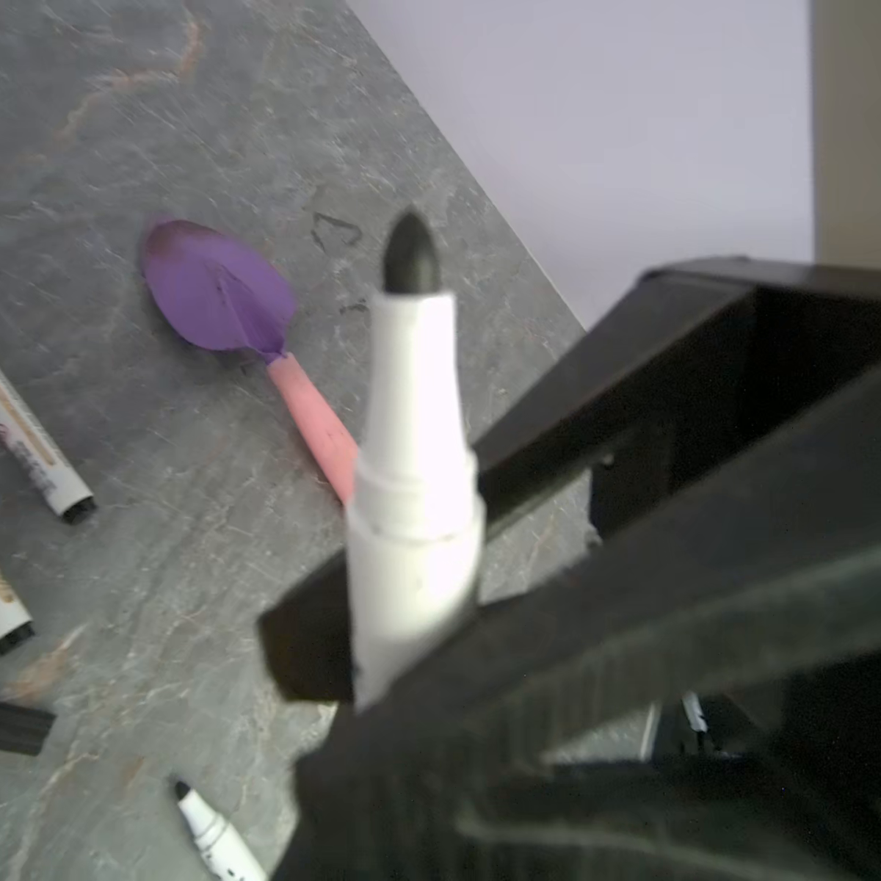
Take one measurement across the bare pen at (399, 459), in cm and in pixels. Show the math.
Actual size: about 1.3 cm
Opposite edges: (356, 460), (474, 458)
Apparent size = sqrt((474 - 356)^2 + (460 - 458)^2) = 118 px
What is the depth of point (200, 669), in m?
0.22
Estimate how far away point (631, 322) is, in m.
0.08
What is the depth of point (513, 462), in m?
0.06
